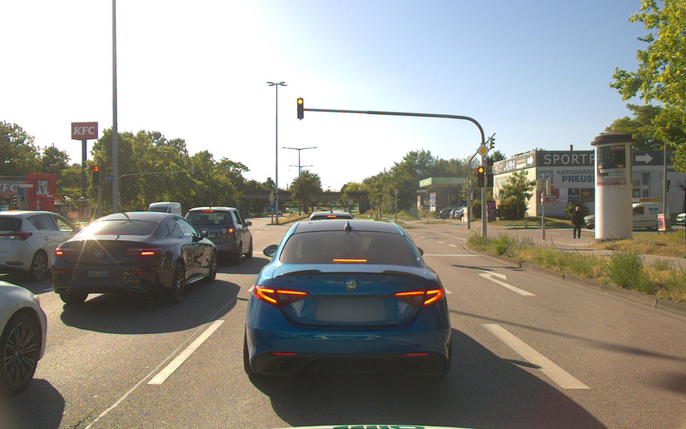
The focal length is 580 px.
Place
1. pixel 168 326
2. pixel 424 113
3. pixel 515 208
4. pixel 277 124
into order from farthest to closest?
pixel 277 124 > pixel 515 208 > pixel 424 113 > pixel 168 326

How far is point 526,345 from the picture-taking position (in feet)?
22.1

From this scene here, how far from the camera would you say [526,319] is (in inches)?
336

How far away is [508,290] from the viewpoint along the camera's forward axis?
11.8 m

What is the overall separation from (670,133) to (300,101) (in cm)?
1377

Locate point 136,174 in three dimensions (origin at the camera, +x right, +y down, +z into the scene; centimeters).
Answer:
(-2583, -426, 7034)

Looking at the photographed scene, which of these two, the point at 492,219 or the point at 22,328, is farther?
the point at 492,219

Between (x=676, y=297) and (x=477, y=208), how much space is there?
176 feet

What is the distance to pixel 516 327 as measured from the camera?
7.76m

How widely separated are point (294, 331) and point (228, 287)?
23.3ft

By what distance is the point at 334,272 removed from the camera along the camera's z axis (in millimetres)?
4553

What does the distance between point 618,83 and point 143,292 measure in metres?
23.7

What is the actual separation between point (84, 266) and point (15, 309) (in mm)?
3932

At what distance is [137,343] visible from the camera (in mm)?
6661

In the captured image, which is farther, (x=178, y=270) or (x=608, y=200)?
(x=608, y=200)

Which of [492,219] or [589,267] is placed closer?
[589,267]

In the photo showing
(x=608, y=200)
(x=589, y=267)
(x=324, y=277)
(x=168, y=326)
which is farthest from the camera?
(x=608, y=200)

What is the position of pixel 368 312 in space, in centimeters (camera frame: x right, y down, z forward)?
(16, 77, 458)

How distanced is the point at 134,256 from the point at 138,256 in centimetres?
7

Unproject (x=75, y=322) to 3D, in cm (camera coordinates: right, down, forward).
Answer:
(-378, 147, 799)

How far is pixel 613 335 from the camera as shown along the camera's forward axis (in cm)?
743

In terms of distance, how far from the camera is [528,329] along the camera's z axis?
25.2ft

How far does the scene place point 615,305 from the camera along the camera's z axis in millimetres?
9959
